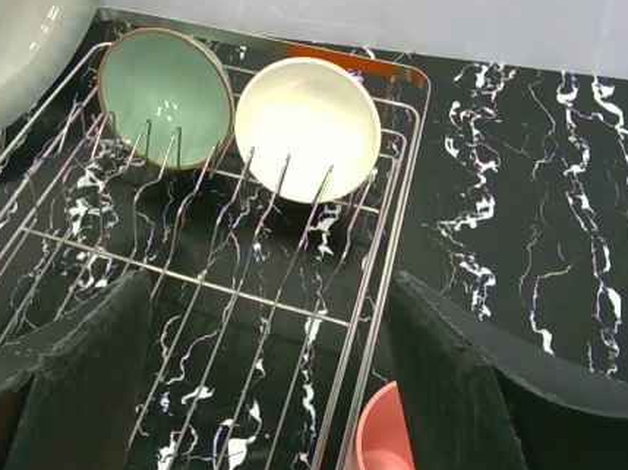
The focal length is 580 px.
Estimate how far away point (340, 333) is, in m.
0.441
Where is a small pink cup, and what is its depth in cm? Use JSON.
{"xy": [382, 467], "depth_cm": 37.9}
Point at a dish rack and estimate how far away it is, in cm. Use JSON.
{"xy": [271, 284], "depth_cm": 46.7}
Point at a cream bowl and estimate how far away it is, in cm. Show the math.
Pixel: (308, 113)
Edges: (274, 63), (341, 197)
Span in pixels = √((341 - 274)² + (197 - 63)²) = 150 px
Real span ≈ 11.7 cm
Distance from the camera = focal length · real span / span in pixels = 580 · 11.7 / 150 = 45.2 cm
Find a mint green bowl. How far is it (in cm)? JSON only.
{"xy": [161, 76], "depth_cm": 48.1}
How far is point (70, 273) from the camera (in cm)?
47.4
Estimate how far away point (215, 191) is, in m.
0.524
